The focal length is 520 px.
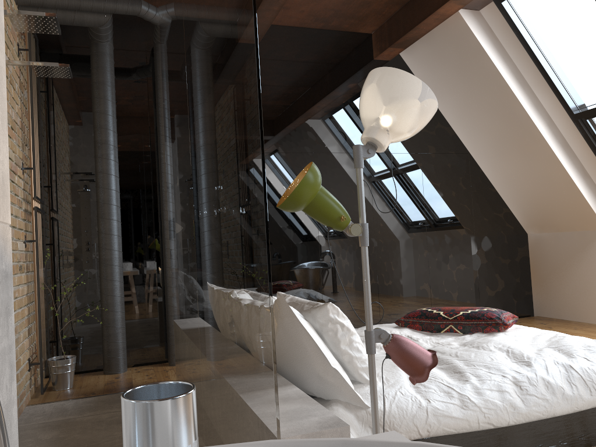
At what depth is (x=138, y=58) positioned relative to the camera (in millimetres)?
4968

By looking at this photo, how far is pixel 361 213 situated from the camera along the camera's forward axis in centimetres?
166

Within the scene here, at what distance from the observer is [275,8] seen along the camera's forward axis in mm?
4600

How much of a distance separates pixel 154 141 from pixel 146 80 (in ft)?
1.96

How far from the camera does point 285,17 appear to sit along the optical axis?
530cm

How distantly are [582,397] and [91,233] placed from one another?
404 centimetres

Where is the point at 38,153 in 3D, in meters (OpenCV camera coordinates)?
(-2.09, -0.56, 4.15)

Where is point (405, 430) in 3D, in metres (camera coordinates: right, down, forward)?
(0.43, 0.83, 2.07)

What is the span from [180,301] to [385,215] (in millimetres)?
2893

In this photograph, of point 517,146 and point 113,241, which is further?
point 517,146

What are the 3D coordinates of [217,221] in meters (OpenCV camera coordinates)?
(-0.33, -0.01, 2.11)

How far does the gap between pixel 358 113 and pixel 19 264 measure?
3.67 m

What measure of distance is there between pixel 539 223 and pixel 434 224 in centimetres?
128

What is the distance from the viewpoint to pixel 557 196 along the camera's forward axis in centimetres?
556

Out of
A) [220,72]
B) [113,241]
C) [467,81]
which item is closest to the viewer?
[220,72]

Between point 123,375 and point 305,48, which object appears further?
point 305,48

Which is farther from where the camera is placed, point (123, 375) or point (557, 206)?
point (557, 206)

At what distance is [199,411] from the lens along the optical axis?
283cm

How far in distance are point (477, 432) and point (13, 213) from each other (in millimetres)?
3116

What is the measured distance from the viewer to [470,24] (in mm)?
4934

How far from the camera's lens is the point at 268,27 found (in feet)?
16.3

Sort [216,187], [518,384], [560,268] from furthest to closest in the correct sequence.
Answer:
[560,268]
[518,384]
[216,187]

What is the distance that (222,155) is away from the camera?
1.95 metres
